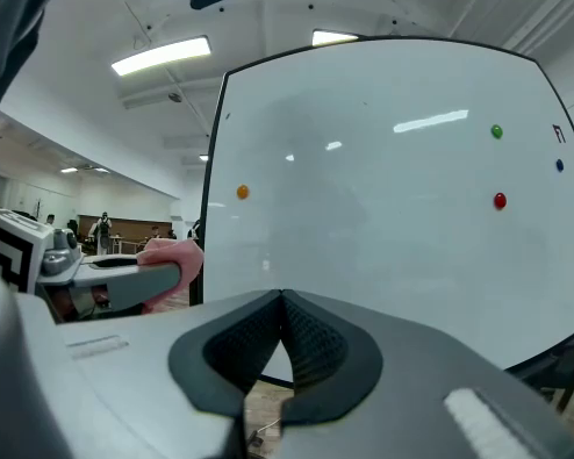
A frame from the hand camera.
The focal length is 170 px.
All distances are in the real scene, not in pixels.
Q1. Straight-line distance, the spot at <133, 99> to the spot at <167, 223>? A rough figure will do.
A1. 3236 mm

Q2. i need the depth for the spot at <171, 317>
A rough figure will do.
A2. 70 mm

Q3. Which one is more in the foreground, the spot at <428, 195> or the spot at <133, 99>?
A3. the spot at <428, 195>

